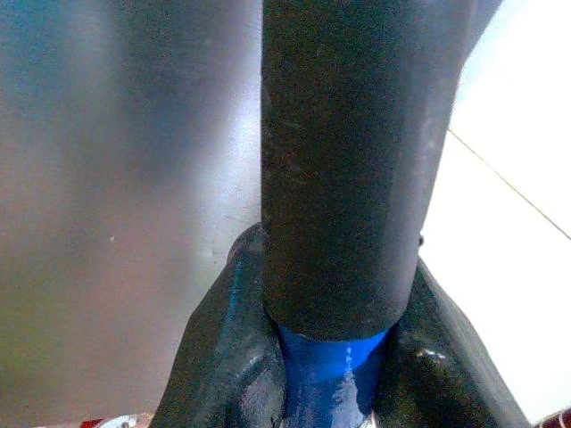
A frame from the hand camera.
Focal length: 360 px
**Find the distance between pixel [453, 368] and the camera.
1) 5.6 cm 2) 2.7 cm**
1

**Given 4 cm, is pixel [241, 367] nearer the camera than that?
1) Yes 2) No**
2

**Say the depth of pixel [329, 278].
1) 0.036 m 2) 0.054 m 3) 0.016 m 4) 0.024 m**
2

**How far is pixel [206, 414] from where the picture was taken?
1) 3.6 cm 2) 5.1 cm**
2

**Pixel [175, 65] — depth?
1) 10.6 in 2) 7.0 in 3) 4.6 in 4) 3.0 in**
1

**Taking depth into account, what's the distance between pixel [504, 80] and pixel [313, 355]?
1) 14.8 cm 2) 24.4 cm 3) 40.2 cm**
3

